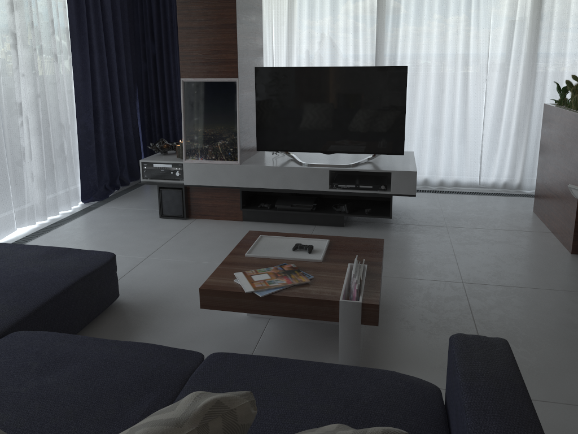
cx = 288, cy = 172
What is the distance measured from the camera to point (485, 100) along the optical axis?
503cm

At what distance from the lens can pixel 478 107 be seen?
5.07 m

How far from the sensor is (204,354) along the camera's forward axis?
2.33m

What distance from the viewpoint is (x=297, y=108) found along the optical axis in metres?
4.11

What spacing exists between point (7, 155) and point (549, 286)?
12.9ft

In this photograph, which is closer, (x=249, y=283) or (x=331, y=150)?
(x=249, y=283)

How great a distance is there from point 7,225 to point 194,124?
1653mm

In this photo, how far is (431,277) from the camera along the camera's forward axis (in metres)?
3.13

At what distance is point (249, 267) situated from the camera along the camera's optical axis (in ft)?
8.12

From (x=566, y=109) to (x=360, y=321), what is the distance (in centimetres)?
265

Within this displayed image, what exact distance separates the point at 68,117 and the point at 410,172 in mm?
3082

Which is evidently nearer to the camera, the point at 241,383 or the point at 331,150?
the point at 241,383

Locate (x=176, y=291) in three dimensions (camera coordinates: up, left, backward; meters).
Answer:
(-0.71, 0.67, -2.97)

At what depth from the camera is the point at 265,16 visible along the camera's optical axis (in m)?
5.37

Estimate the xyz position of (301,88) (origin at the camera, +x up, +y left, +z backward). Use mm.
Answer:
(685, -104, -4070)

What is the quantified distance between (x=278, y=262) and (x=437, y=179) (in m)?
3.23

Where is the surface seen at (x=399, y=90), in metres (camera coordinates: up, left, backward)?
(0.65, -0.87, -3.91)

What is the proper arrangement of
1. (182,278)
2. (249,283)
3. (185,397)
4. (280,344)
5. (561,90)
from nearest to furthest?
1. (185,397)
2. (249,283)
3. (280,344)
4. (182,278)
5. (561,90)

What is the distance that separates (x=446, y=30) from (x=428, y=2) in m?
0.33

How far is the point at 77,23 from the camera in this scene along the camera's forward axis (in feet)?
15.2

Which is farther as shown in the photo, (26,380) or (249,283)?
(249,283)

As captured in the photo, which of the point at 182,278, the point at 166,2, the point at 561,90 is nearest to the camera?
the point at 182,278

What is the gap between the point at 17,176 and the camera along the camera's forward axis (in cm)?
398
